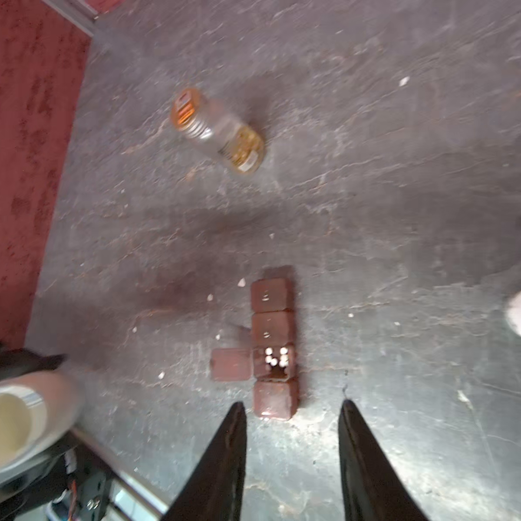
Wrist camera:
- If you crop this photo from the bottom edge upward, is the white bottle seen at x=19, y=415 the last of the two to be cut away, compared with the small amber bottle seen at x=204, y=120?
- no
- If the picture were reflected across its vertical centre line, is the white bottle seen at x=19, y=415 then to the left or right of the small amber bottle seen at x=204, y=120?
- right
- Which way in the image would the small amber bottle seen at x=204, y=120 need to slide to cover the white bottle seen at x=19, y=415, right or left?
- left
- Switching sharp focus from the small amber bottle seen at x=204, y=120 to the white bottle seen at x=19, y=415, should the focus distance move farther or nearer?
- nearer
